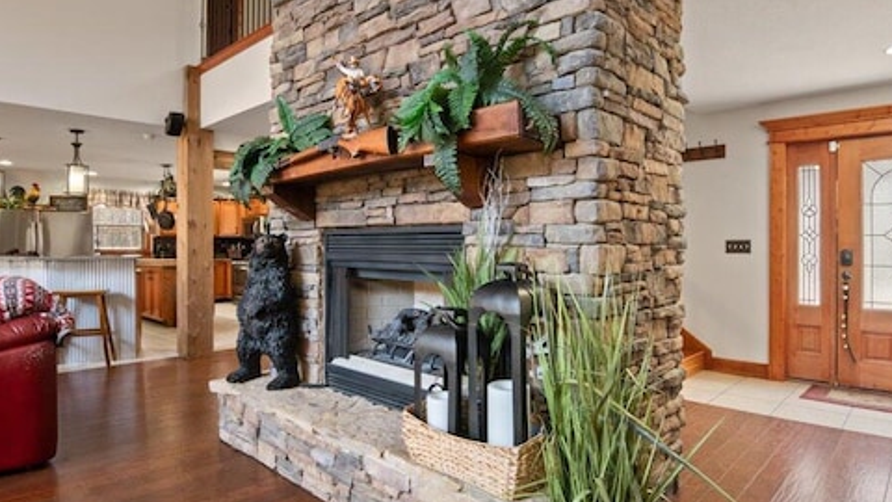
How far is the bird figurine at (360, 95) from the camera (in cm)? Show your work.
Edge pixels: (354, 55), (348, 136)
Real size ≈ 38.6 cm
Size in pixels = sqrt((354 - 348)^2 + (136 - 55)^2) = 81 px
Focal length ≈ 560 px
Depth = focal length * real size / size in pixels = 560 * 38.6 / 81 = 266.9 cm
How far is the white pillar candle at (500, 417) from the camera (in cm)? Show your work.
Edge pixels: (500, 379), (500, 446)
Real size ≈ 22.3 cm
Size in pixels = 446 - 379 = 67 px
Depth = focal length * real size / size in pixels = 560 * 22.3 / 67 = 186.4 cm
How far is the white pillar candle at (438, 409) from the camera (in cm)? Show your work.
Edge pixels: (438, 387), (438, 430)
Real size ≈ 15.7 cm
Size in pixels = 430 - 387 = 43 px
Depth = focal length * real size / size in pixels = 560 * 15.7 / 43 = 204.5 cm
